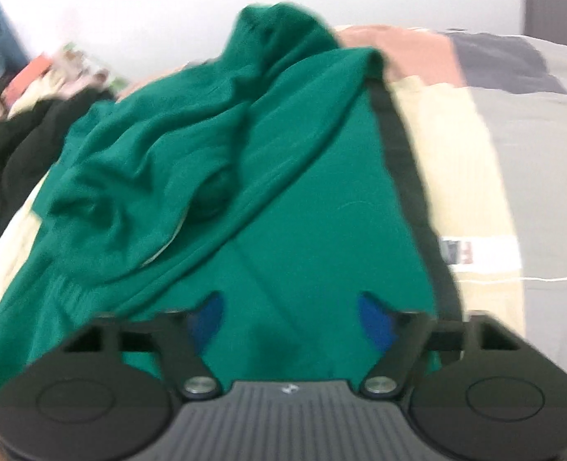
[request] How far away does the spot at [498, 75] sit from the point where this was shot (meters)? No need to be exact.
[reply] Close to 0.29 m.
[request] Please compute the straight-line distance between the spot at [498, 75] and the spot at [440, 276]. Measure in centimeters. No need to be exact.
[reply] About 31 cm apart.
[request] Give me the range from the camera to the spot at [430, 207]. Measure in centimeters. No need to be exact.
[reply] Its depth is about 21 cm.
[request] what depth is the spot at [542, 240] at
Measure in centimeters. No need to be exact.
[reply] I'd say 17 cm.
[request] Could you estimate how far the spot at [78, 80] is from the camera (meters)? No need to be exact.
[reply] It's about 1.34 m away.
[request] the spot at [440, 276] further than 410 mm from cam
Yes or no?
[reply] no
